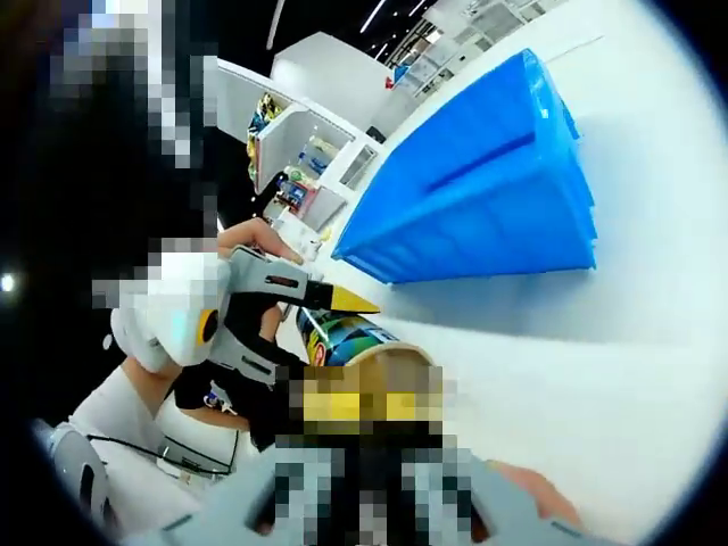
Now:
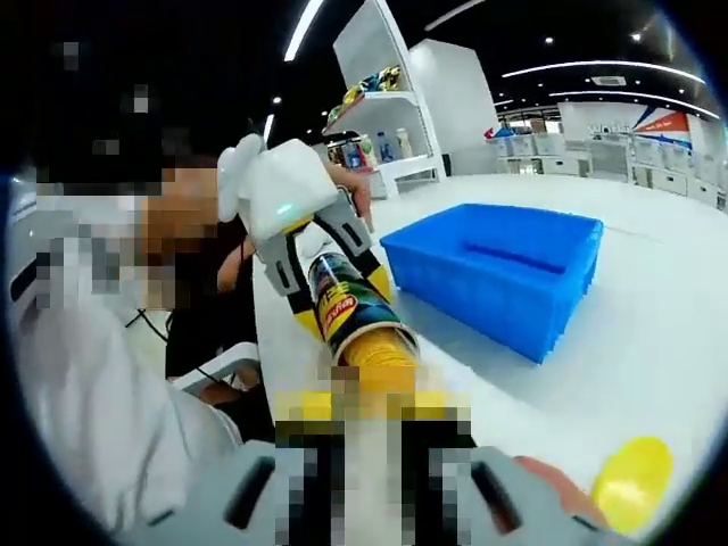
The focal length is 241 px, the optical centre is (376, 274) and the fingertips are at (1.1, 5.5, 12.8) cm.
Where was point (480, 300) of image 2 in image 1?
[475, 239]
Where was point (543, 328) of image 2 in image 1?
[565, 215]
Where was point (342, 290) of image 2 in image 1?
[314, 342]
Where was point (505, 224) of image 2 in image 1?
[445, 135]
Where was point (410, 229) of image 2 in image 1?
[354, 219]
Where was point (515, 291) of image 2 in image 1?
[502, 197]
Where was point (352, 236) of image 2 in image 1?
[282, 283]
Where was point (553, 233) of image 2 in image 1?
[494, 103]
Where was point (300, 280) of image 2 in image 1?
[280, 357]
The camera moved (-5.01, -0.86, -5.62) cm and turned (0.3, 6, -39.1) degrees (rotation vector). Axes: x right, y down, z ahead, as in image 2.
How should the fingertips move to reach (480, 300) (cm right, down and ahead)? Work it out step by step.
Match in image 1: (475, 239)
Lens distortion: too large to triangulate
Depth by eye: about 18.6 cm
Right of the camera: about 8.7 cm
Down from the camera: about 2.2 cm
Offset = (right, down, depth) - fingertips = (8.7, 2.2, 18.6) - (1.1, 5.5, 12.8) = (7.6, -3.3, 5.8) cm
If I closed now, would that point be between the fingertips? no
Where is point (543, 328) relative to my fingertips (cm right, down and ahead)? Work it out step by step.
Match in image 1: (565, 215)
Lens distortion: too large to triangulate
Depth by eye: about 13.4 cm
Right of the camera: about 11.5 cm
Down from the camera: about 3.7 cm
Offset = (right, down, depth) - fingertips = (11.5, 3.7, 13.4) - (1.1, 5.5, 12.8) = (10.4, -1.8, 0.6) cm
If I closed now, would that point be between the fingertips? no
